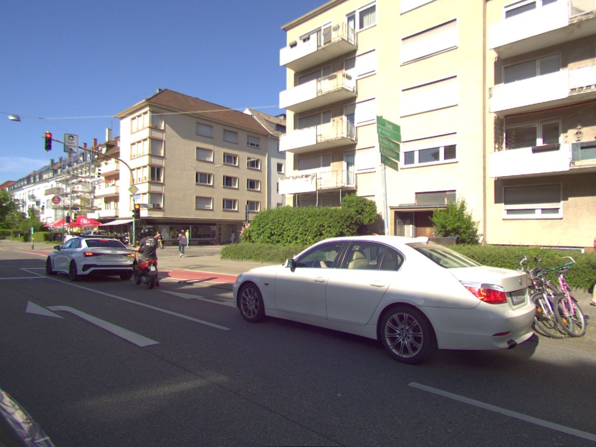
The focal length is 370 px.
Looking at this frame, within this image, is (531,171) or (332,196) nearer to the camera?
(531,171)

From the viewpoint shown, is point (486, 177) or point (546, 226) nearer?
point (546, 226)

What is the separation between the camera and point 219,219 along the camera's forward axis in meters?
43.5

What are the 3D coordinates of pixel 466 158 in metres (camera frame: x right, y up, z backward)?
(8.10, 3.03, -17.60)

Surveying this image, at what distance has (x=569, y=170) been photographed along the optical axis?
15082 mm

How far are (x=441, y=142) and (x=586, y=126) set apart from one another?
5.85 m

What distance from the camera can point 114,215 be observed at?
150 ft

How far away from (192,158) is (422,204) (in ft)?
102

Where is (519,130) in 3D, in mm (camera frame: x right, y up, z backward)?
(11763, 4760, -19390)

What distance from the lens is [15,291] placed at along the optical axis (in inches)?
355

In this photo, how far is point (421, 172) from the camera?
755 inches

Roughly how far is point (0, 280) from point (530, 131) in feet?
77.8

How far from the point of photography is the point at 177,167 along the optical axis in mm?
41038

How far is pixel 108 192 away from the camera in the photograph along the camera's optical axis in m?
46.9

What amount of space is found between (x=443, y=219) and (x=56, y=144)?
61.9 feet

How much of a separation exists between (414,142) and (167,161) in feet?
94.7

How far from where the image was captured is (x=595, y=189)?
48.0ft

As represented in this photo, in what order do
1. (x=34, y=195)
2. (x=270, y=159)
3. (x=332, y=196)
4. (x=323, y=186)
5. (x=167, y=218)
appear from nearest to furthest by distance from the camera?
(x=323, y=186) → (x=332, y=196) → (x=167, y=218) → (x=270, y=159) → (x=34, y=195)

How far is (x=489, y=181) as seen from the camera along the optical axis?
17339 millimetres

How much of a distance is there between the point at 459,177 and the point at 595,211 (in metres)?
5.48

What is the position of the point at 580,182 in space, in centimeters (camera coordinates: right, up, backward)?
(1162, 163, -1500)

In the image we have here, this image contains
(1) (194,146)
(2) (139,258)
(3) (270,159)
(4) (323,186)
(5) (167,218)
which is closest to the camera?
(2) (139,258)

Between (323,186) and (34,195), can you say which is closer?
(323,186)
